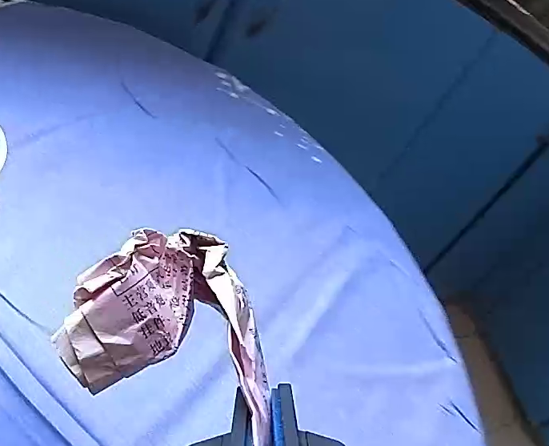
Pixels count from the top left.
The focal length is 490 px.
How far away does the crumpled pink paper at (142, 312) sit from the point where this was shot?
approximately 5 in
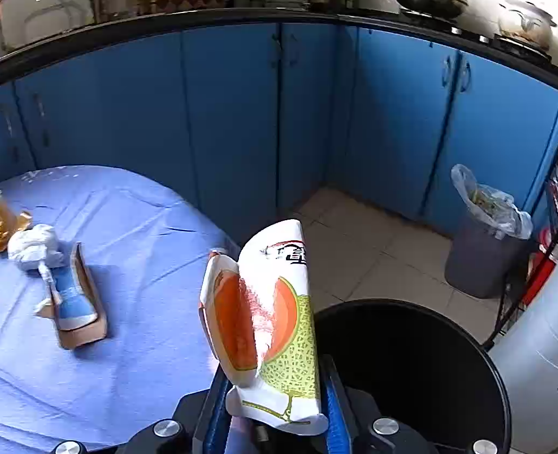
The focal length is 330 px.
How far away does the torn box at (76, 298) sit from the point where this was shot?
approximately 8 in
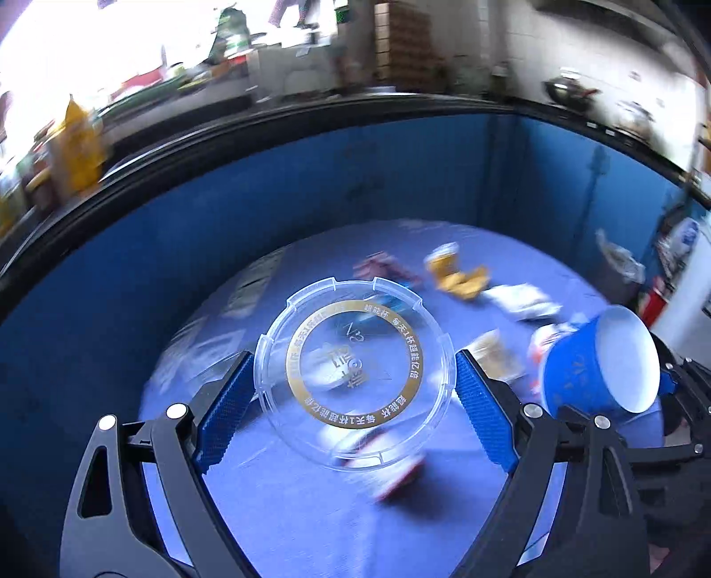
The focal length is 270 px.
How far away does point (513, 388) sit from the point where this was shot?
approximately 8 in
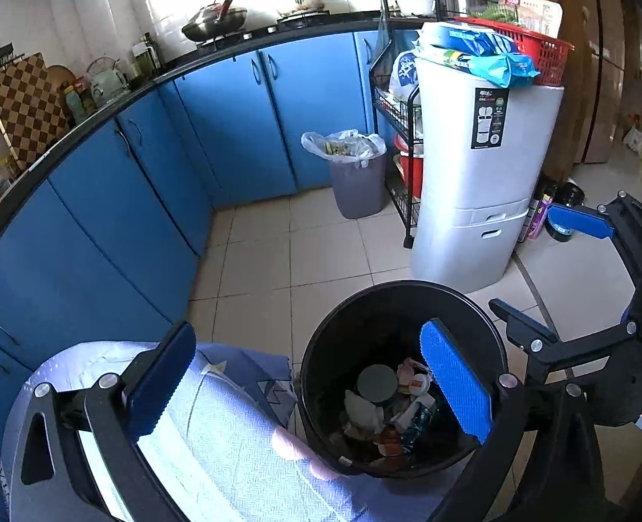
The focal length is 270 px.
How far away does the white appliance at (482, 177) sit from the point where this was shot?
approximately 21 in
